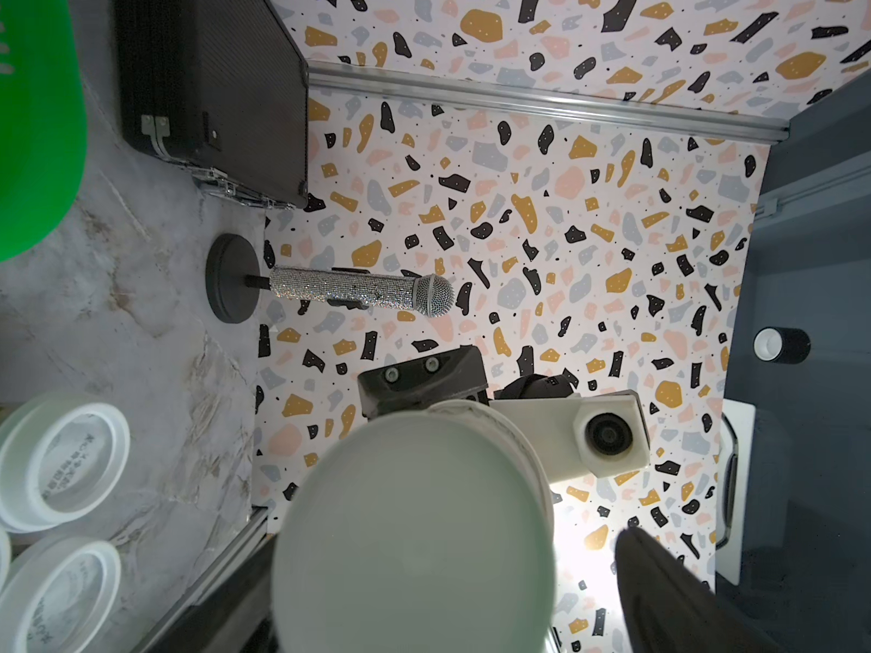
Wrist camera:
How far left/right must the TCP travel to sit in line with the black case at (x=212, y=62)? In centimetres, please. Left 22.1 centimetres
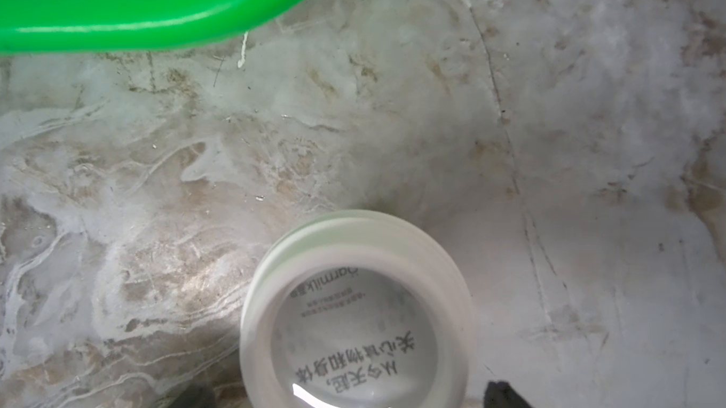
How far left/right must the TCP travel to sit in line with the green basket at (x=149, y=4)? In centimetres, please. Left 4.3 centimetres
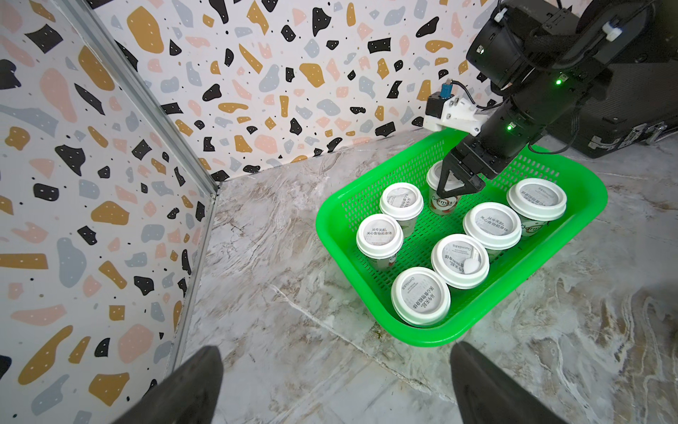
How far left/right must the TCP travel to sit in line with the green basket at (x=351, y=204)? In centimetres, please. Right 3.0 centimetres
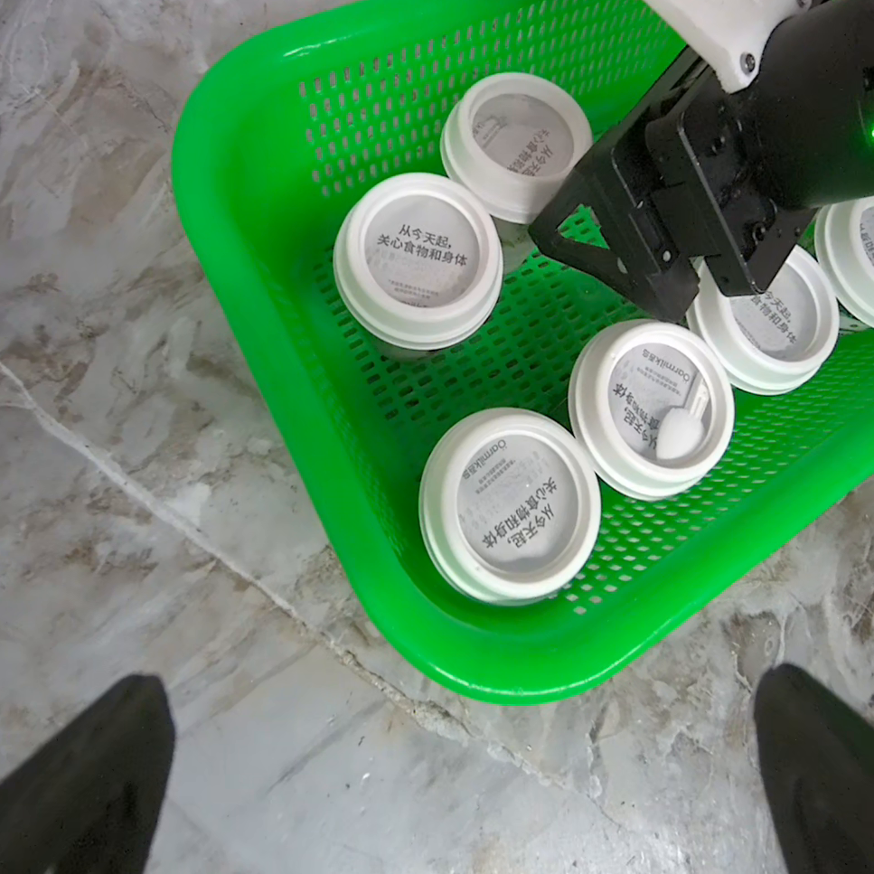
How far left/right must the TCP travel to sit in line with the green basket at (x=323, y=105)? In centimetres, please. Left 6.3 centimetres
